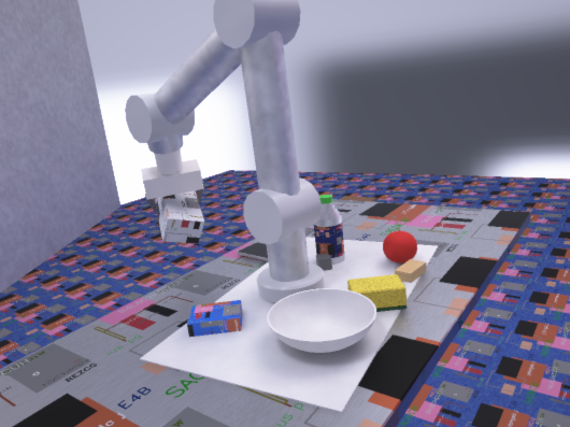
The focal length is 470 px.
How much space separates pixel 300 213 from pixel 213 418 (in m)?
0.381

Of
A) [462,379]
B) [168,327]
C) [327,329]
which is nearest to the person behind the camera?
[327,329]

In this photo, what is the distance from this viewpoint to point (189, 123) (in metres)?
0.997

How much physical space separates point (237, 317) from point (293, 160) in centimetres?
28.8

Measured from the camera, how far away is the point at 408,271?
90.7cm

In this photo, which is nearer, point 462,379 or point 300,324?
point 300,324

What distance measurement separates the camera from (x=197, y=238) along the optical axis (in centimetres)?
109.0

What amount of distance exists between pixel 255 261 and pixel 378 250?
283 mm

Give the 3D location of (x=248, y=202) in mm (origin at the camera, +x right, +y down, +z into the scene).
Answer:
(-66, -20, 860)

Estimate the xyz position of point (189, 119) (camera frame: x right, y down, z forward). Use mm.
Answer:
(-202, -198, 994)

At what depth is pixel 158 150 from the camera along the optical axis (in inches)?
39.33

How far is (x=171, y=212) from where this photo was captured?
106.1cm

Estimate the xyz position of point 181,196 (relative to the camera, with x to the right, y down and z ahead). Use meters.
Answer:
(-0.252, -0.042, 1.136)

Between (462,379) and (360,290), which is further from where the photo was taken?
(462,379)

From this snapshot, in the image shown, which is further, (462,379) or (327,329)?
(462,379)

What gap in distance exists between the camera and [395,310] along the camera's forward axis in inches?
31.79

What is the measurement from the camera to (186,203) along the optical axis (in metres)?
1.114

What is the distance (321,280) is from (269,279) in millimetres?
99

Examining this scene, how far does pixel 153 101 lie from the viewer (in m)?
0.937

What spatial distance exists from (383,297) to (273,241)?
0.212 meters

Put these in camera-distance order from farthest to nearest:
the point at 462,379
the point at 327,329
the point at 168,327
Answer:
the point at 462,379, the point at 168,327, the point at 327,329

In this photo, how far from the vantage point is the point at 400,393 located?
0.605m

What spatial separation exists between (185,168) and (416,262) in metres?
0.543
